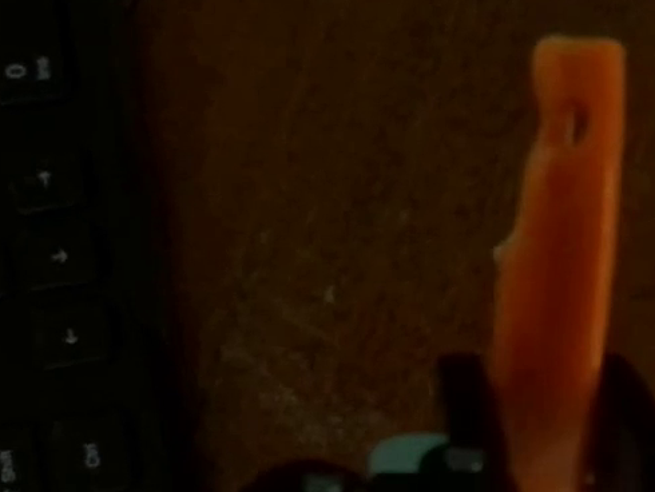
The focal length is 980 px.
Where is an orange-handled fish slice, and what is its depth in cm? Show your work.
Position in the image: (560, 248)
Edge pixels: (497, 285), (610, 296)
Size in the image = √((610 − 497)² + (296 − 285)²) = 114 px
Real size ≈ 1.8 cm
Distance = focal length × real size / size in the image = 980 × 1.8 / 114 = 15.5 cm
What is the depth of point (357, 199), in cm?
24.9
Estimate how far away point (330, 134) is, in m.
0.250
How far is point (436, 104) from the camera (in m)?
0.248
